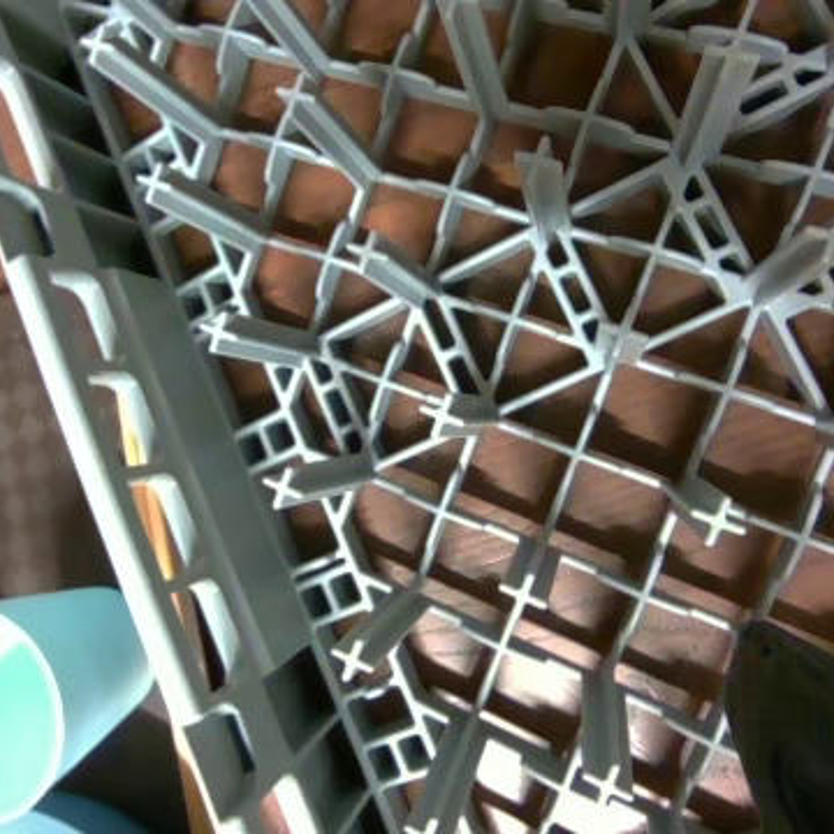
<question>Which image half, left or right, should the arm drop a lid in so it shares a side with the light-blue cup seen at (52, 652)?</question>
<answer>left</answer>
<question>Suppose the robot wants the light-blue cup dead centre in its view. Should it rotate the camera right or left?</question>
<answer>left</answer>
